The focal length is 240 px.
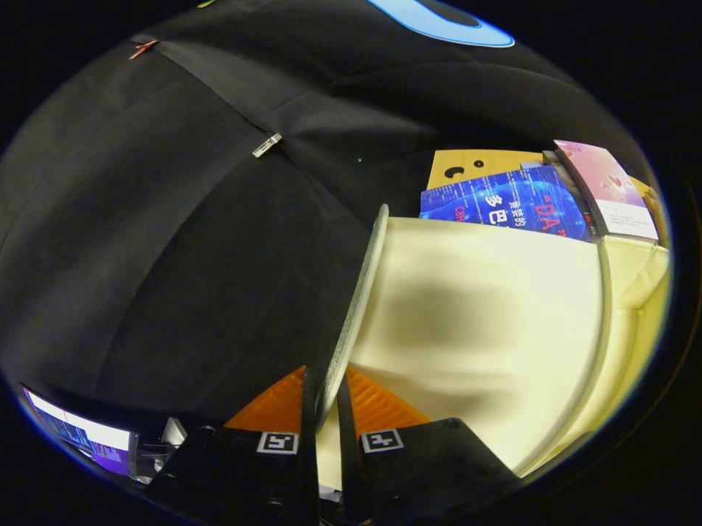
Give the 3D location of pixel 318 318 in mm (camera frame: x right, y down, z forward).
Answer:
(-104, 206, 756)

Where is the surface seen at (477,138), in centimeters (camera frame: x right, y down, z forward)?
(35.0, -38.3, 49.5)

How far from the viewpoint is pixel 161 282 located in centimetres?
40.1

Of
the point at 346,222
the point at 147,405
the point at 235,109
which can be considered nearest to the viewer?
the point at 147,405

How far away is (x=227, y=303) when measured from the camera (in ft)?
1.750

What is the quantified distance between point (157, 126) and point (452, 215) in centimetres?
69.5

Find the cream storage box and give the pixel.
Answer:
[494, 314]

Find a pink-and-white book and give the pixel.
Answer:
[611,190]

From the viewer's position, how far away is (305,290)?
2.343 ft

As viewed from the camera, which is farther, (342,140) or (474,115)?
(342,140)

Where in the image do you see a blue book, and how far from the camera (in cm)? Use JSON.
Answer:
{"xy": [501, 201], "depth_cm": 31.6}

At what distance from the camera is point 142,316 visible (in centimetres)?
35.9

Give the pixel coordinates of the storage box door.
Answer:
(355, 307)

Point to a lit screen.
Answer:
(77, 435)

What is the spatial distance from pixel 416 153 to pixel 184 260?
2.328 ft

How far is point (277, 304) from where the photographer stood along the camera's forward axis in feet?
2.110

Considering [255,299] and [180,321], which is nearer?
[180,321]

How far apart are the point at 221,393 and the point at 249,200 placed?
0.618 m

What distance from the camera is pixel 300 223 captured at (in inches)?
27.04

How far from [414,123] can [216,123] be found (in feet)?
1.752

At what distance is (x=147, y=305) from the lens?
0.370 meters

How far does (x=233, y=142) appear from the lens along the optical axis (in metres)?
0.511
